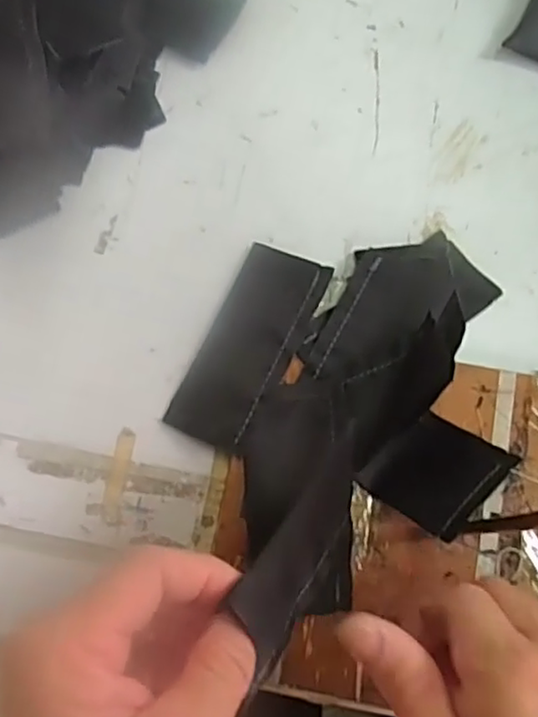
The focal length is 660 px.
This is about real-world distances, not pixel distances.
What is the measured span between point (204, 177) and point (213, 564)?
0.26 metres

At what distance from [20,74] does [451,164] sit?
0.831ft

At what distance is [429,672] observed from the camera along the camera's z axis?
212 mm

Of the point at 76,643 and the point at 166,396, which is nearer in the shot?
the point at 76,643

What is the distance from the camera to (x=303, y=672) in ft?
1.07

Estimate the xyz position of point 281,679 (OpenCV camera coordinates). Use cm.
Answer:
(0.6, 15.8, 32.6)

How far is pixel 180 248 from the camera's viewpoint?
1.295ft

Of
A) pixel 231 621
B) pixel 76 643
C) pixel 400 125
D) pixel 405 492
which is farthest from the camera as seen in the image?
pixel 400 125

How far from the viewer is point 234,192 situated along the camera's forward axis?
15.80 inches

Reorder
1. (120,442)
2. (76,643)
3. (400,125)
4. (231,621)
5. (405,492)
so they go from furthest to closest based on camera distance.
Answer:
1. (400,125)
2. (120,442)
3. (405,492)
4. (231,621)
5. (76,643)

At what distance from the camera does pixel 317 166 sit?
1.324 ft

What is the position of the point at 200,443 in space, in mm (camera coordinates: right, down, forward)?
(-37, 46, 363)

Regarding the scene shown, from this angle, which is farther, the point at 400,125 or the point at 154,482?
the point at 400,125

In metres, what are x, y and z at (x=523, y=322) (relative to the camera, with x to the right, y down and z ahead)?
(0.146, -0.021, 0.372)

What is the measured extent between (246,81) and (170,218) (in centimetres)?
10.3

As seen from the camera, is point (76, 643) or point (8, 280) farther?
point (8, 280)

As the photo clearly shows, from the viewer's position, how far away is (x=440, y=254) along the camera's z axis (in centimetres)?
38.0

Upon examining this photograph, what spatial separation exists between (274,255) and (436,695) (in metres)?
0.24

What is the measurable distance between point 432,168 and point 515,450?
0.578 feet

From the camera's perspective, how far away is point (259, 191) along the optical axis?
400 millimetres

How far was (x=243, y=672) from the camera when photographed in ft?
0.65

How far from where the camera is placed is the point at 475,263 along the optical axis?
1.250ft

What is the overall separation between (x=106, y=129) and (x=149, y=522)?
0.23 metres
